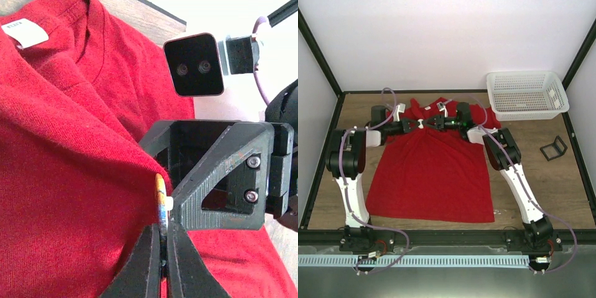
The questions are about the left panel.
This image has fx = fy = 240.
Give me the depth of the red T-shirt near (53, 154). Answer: It's 5.7 inches away.
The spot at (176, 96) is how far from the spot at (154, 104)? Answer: I get 2.2 inches.
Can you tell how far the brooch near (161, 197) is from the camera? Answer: Around 3.8 inches.
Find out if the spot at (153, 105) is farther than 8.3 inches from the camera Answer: yep
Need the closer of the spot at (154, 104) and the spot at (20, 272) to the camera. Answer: The spot at (20, 272).
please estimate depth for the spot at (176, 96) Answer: Looks like 12.4 inches.
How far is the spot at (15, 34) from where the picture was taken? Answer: Roughly 6.7 inches from the viewpoint.
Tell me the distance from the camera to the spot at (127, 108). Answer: It's about 9.2 inches away.
